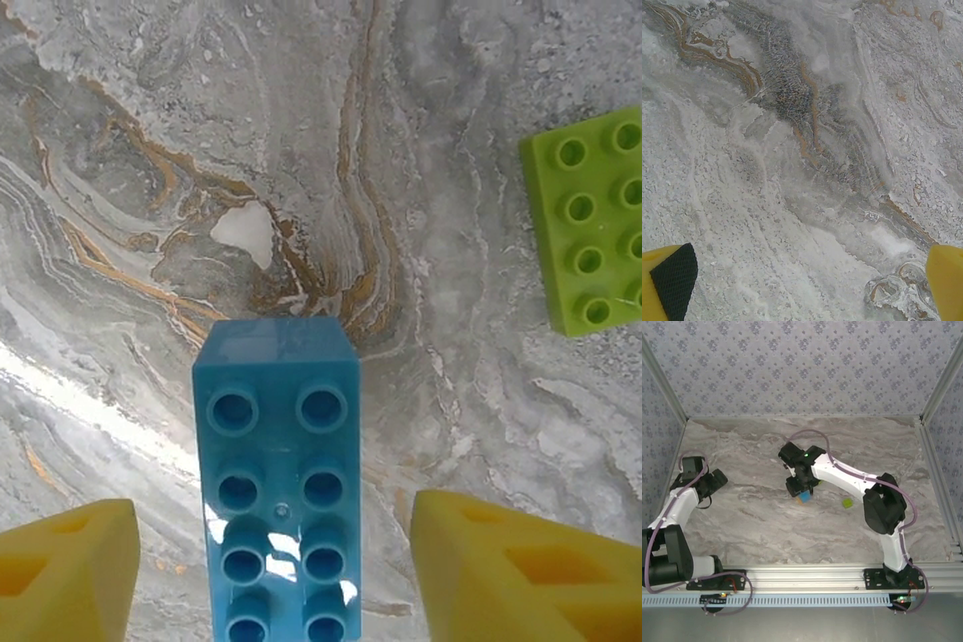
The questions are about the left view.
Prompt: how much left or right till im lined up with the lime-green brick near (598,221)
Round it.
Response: right by 10 centimetres

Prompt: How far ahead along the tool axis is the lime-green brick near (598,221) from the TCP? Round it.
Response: about 8 centimetres

